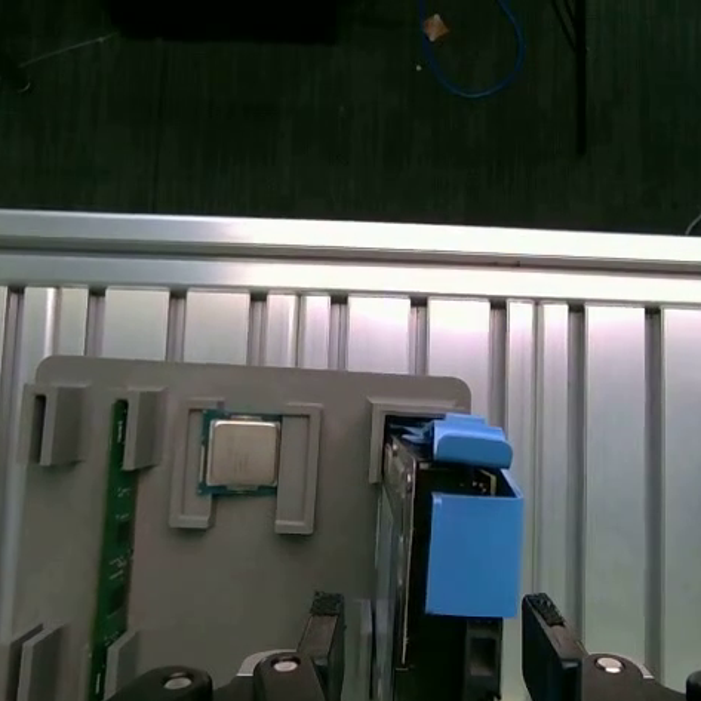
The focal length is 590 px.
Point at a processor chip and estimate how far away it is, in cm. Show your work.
Position in the image: (239, 452)
Opposite edges: (240, 491), (245, 418)
Apparent size = sqrt((245 - 240)^2 + (491 - 418)^2) = 73 px
Actual size ≈ 3.3 cm
Distance = focal length * actual size / apparent size = 590 * 3.3 / 73 = 26.7 cm
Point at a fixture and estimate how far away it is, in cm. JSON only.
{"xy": [323, 400], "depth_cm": 27.5}
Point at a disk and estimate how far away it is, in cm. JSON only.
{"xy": [461, 549], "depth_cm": 12.6}
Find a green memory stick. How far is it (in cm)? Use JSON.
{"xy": [116, 549], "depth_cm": 25.2}
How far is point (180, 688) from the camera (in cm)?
9.7
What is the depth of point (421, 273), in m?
0.291
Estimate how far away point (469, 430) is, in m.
0.129
